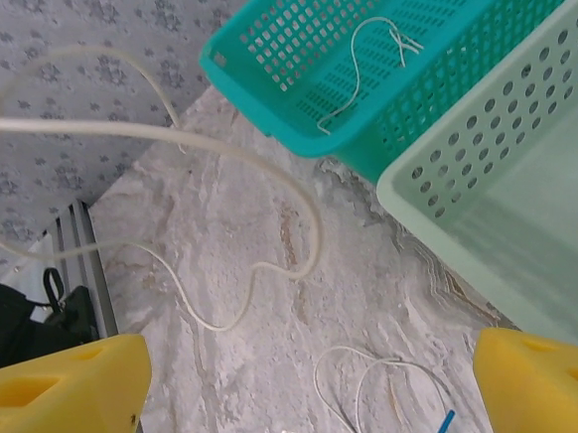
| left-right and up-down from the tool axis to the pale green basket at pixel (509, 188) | right 5.5 inches, then down 1.2 inches |
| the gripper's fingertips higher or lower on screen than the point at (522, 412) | higher |
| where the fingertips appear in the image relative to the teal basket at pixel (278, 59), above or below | below |
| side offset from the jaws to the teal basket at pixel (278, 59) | left 1.2 inches |
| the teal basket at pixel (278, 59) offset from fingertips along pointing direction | 15.3 inches |
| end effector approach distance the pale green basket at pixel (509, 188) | 6.8 inches |
